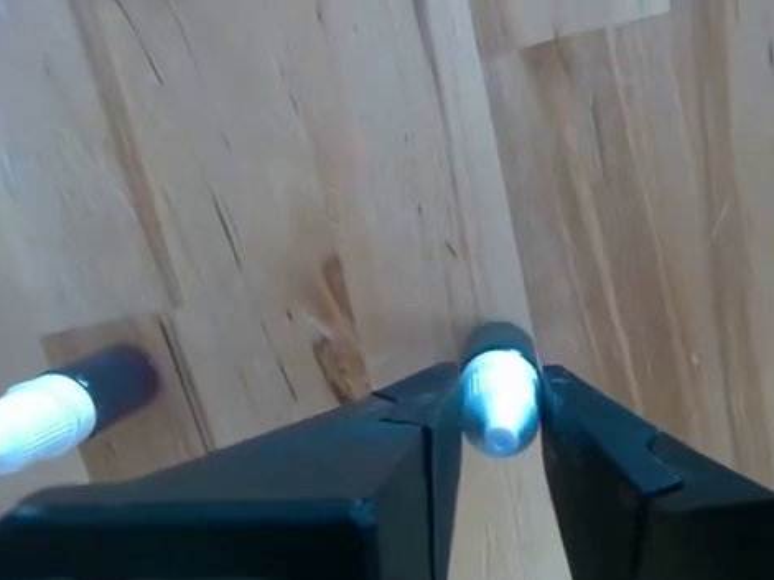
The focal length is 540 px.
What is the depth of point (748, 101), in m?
0.124
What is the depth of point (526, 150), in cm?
13.0
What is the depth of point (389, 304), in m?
0.139
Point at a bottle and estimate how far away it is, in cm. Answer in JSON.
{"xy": [66, 406], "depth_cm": 11.9}
